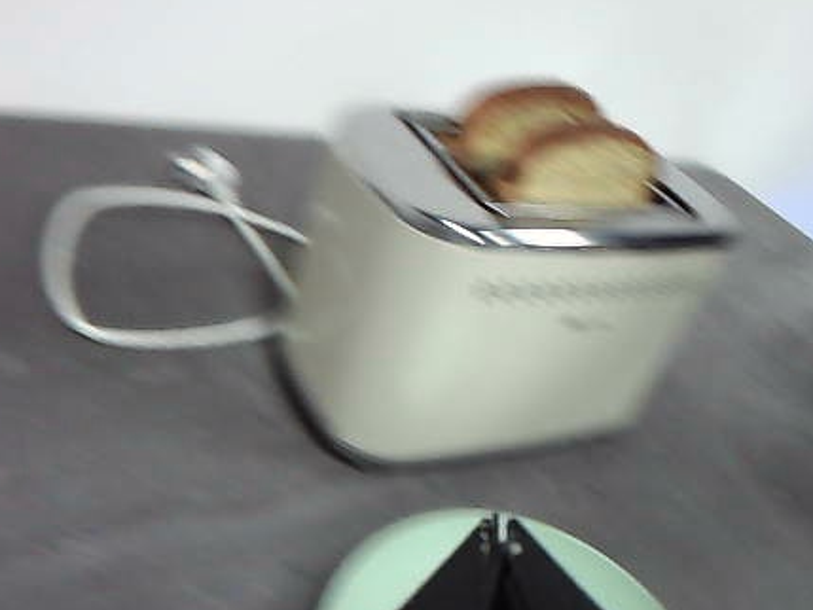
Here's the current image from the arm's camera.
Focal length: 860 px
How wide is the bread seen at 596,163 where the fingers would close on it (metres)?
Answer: 0.041 m
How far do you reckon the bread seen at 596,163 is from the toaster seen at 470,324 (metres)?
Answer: 0.112 m
